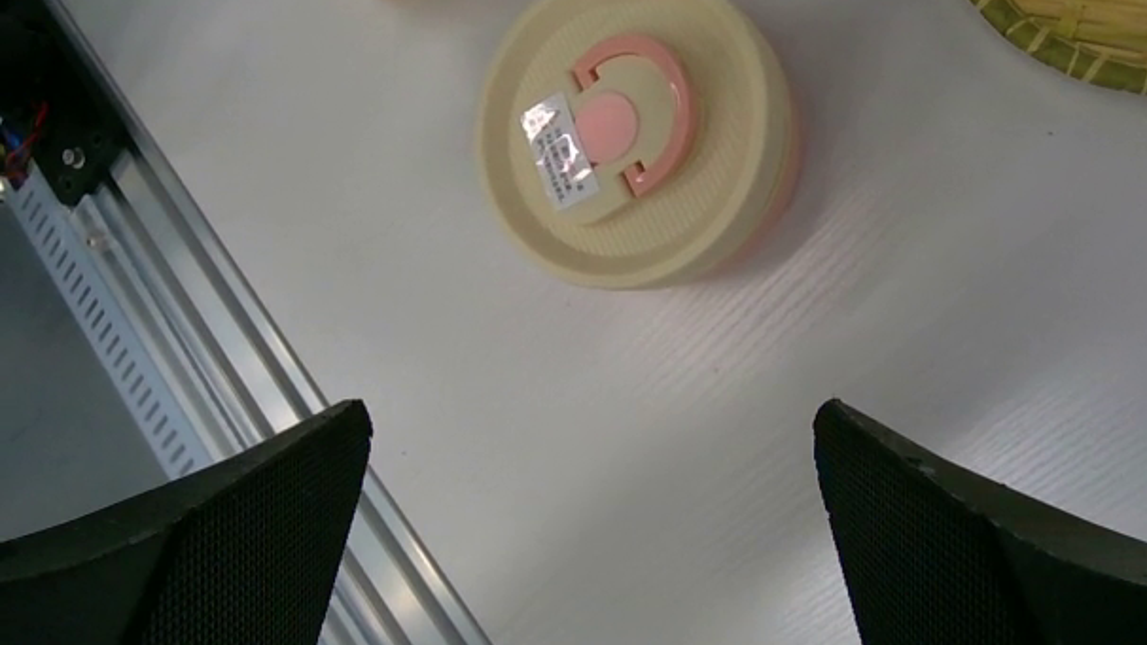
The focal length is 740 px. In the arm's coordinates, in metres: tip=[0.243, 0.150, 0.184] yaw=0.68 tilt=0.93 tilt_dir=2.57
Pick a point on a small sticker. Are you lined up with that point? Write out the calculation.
Small sticker: pixel (549, 123)
Going straight down, the gripper lands at: (753, 362)
Error right in the image ≈ -0.062 m
Error up in the image ≈ 0.089 m
Image right, in the arm's axes = (cos(yaw), sin(yaw)) = (cos(0.68), sin(0.68)) = (0.778, 0.629)
Image up, in the arm's axes = (-sin(yaw), cos(yaw)) = (-0.629, 0.778)
Move = error right * image right + error up * image up = -0.062 * (0.778, 0.629) + 0.089 * (-0.629, 0.778) = (-0.104, 0.030) m
Target = tip + move = (0.243, 0.150) + (-0.104, 0.030) = (0.139, 0.180) m
Length of the move = sqrt((-0.104)^2 + 0.030^2) = 0.108 m
Lined up (within 0.02 m)? 0.108 >= 0.02, so no
